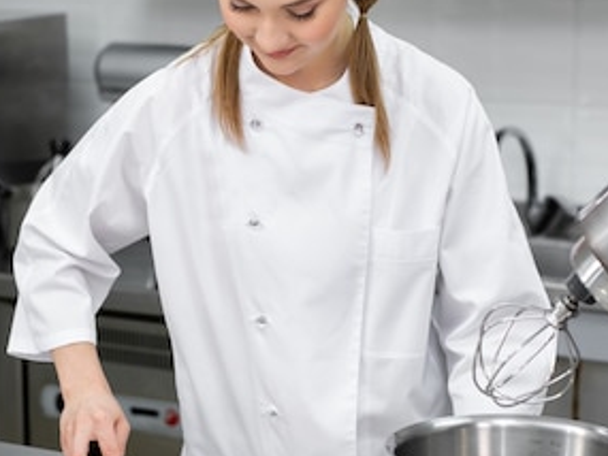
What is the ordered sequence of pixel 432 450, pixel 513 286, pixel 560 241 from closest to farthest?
pixel 432 450 < pixel 513 286 < pixel 560 241

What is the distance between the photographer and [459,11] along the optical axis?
388 cm

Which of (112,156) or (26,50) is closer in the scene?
(112,156)

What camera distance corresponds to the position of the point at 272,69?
207 centimetres

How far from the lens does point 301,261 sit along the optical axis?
2.16 meters

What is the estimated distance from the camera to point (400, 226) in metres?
2.15

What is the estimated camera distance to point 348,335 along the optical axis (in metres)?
2.18

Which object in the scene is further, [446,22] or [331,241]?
[446,22]

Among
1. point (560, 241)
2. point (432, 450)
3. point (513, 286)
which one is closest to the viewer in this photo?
point (432, 450)

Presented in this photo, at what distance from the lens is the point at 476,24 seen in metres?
3.87

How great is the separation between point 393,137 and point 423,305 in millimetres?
220

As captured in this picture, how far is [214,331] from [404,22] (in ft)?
6.03

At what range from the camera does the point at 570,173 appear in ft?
12.5

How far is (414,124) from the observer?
2158 millimetres

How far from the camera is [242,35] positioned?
6.43 feet

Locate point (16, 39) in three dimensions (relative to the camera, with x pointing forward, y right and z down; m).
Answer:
(4.09, -0.70, -0.46)

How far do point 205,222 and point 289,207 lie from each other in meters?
0.12

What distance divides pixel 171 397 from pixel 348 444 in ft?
4.68

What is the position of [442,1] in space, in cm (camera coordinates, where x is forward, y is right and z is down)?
(390, 32, -52)

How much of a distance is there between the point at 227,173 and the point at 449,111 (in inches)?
11.8

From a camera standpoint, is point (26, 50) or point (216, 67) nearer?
point (216, 67)

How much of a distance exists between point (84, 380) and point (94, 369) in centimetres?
3

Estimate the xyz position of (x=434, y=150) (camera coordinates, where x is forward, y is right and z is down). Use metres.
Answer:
(2.16, 0.17, -0.10)
